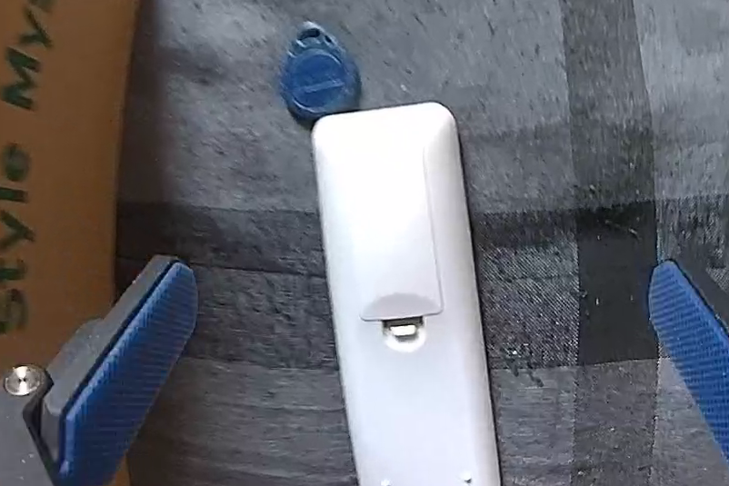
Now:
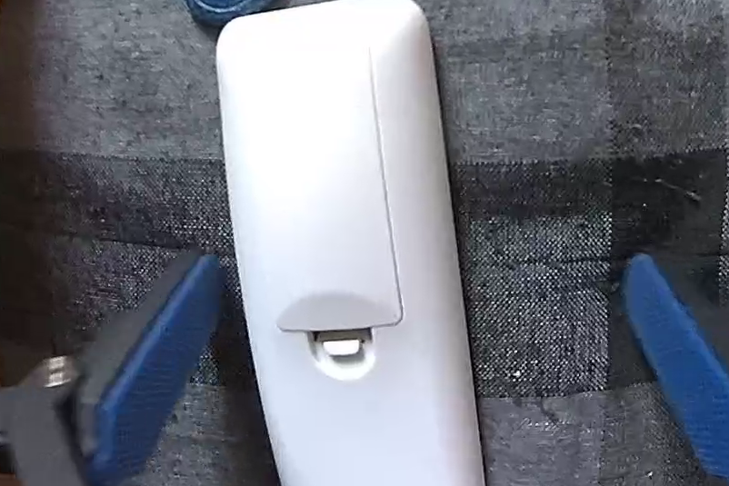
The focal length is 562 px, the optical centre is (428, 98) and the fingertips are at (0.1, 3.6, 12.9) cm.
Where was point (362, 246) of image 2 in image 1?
[415, 266]
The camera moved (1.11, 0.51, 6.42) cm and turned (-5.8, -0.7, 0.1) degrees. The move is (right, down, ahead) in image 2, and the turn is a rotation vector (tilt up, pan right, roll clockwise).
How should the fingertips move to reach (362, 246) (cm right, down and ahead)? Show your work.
In image 1: (415, 266)
Lens distortion: small
Without the rotation = (415, 266) rotated by (5.8, 0.7, -0.1) degrees = (422, 206)
Shift in x = 422 − 362 = 60 px
Pixels from centre = 422 − 428 = -6 px
Depth = (focal length × move right − pixels from centre × move ahead) ÷ shift = (562 × 1.11 − (-6) × 6.42) ÷ 60 = (623.82 − (-38.52)) ÷ 60 = 662.34 ÷ 60 = 11.0 cm
Right of the camera = (x − centre x) × depth ÷ focal length = (362 − 428) × 11.0 ÷ 562 = -1.3 cm
Down from the camera = (y − centre y) × depth ÷ focal length = (246 − 98) × 11.0 ÷ 562 = 2.9 cm
Offset = (right, down, depth) − fingertips = (-1.3, 2.9, 11.0) − (0.1, 3.6, 12.9) = (-1.4, -0.7, -1.9) cm
Between the fingers? maybe
